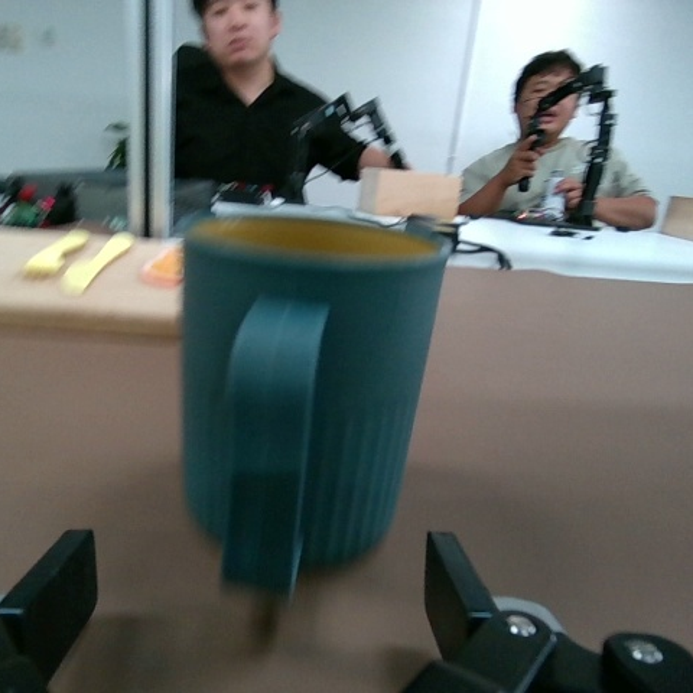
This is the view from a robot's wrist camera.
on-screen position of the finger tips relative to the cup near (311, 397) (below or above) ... below
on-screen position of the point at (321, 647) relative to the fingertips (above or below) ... below
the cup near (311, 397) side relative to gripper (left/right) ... right
